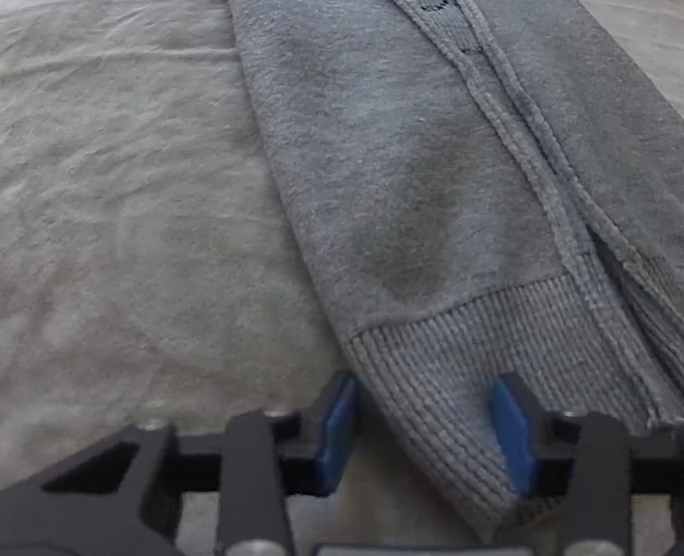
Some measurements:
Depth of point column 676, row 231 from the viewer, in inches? 8.4 inches
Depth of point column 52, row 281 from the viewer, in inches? 6.8 inches
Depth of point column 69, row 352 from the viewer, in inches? 6.2 inches
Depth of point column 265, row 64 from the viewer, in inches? 9.4 inches
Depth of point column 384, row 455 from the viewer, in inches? 5.7 inches
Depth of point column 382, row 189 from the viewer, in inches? 7.9 inches
